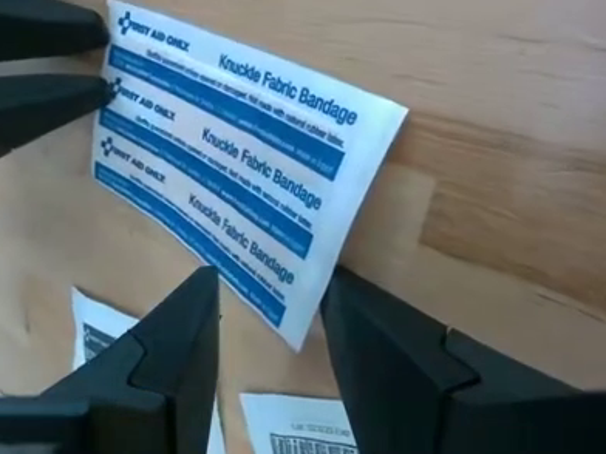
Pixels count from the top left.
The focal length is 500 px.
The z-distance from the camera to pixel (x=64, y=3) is 12.9 cm.
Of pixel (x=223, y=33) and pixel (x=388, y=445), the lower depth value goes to pixel (x=388, y=445).
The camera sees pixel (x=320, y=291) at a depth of 11.1 cm.
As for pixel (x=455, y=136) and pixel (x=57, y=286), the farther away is pixel (x=57, y=286).
